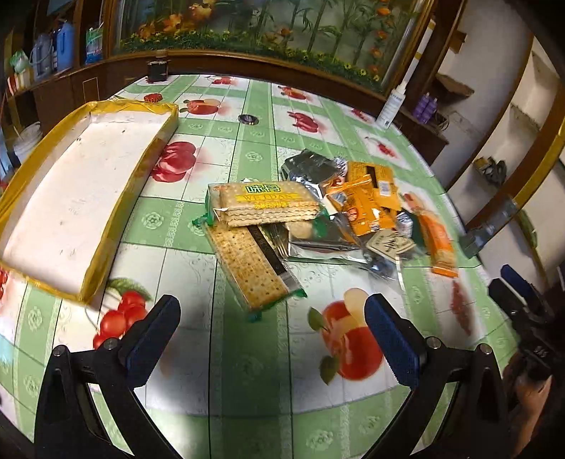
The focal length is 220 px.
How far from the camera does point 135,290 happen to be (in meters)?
0.143

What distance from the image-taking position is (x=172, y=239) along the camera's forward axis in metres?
0.181

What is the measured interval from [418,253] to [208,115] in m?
0.404

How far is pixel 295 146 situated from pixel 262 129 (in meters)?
0.065

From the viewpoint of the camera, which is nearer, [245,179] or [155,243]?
[155,243]

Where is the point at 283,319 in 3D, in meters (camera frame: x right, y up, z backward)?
(0.001, -0.073, -0.168)

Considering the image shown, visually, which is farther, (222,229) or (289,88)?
(289,88)

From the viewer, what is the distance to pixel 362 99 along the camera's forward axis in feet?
3.818

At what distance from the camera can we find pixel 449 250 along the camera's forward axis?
0.269 metres

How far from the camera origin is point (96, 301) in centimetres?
11.8

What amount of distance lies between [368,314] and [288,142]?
0.976 feet

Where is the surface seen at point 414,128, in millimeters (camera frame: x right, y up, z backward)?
(889, 673, -1161)

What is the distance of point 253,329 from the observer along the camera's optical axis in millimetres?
156

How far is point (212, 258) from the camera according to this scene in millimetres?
182

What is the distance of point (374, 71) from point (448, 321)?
146.6 cm

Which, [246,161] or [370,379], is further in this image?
[246,161]

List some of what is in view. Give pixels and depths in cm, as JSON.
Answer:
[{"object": "small dark lid", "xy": [249, 120], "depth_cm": 35.0}, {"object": "green fruit-print cloth", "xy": [247, 373], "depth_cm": 13.4}, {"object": "orange cracker pack", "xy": [437, 241], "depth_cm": 27.0}, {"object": "dark jar", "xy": [158, 70], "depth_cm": 38.5}]

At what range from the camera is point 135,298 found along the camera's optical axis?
0.139 m
